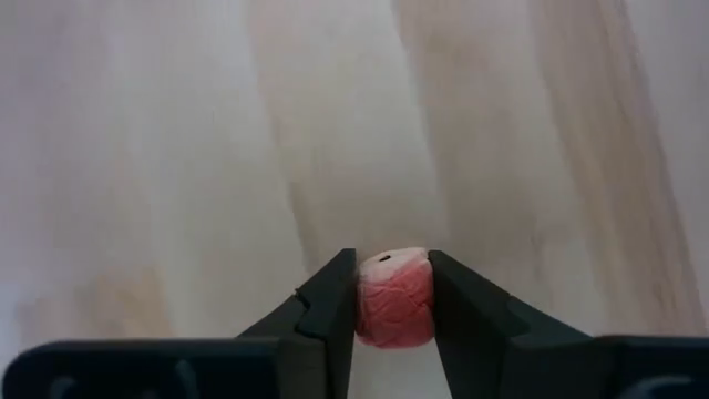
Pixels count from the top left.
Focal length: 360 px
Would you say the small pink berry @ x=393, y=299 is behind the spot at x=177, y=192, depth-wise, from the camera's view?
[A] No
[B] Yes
A
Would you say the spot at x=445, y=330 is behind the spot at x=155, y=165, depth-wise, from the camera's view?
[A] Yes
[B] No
B
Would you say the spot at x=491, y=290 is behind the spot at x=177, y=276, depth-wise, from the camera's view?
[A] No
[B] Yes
A
